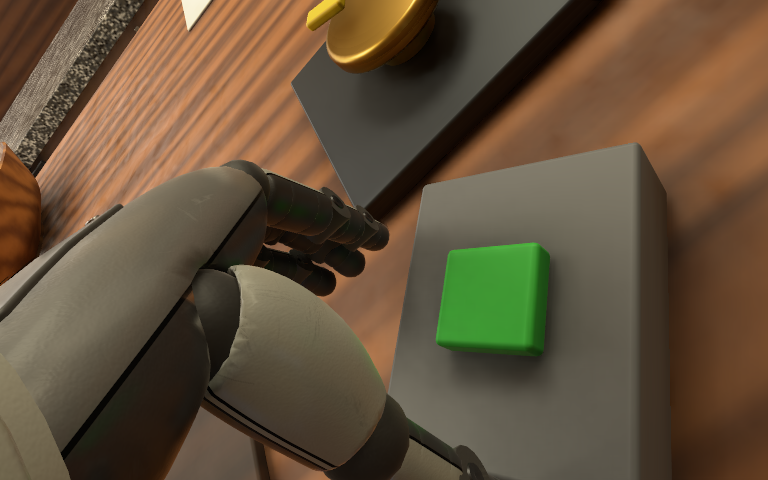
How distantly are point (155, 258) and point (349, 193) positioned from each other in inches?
7.50

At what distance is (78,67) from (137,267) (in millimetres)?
1449

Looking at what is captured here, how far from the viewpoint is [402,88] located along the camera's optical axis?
0.264 meters

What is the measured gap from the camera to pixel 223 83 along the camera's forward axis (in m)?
0.483

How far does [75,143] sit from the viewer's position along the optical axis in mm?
834

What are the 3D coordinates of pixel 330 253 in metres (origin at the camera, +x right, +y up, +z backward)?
(-0.020, -0.005, -0.181)

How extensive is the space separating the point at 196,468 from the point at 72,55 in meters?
1.395

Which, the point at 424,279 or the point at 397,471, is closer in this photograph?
the point at 397,471

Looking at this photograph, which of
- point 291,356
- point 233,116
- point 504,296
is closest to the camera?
point 291,356

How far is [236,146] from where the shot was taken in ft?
1.336

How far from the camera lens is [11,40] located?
196.4cm

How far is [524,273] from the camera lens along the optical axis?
0.139m

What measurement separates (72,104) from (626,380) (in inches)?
59.53

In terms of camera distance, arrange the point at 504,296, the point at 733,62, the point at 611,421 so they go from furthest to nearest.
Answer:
the point at 733,62
the point at 504,296
the point at 611,421

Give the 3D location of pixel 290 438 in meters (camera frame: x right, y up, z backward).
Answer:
(-0.015, -0.033, -0.080)

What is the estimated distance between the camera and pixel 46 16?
195.4 centimetres

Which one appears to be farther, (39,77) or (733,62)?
(39,77)

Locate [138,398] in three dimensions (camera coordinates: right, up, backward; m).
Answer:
(-0.029, -0.019, -0.057)

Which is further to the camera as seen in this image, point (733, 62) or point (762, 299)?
point (733, 62)

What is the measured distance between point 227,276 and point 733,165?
0.529 ft

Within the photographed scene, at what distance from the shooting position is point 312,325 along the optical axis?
0.080 meters

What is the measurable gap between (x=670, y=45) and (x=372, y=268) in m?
0.158

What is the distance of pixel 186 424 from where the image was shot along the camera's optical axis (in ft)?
0.210
